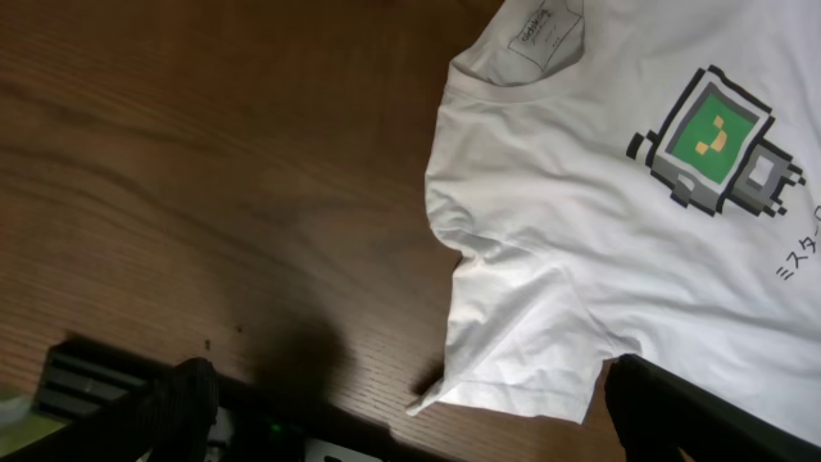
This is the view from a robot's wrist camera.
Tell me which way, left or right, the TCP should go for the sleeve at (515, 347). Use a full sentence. Aligning the TCP with the sleeve at (515, 347) requires a shift to the right.
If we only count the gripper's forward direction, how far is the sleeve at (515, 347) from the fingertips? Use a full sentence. The along-axis distance from the fingertips to the sleeve at (515, 347) works out to 209 mm.
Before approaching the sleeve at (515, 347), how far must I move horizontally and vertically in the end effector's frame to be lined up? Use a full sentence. To center the sleeve at (515, 347) on the tool axis, the gripper moves 89 mm right and 177 mm down.
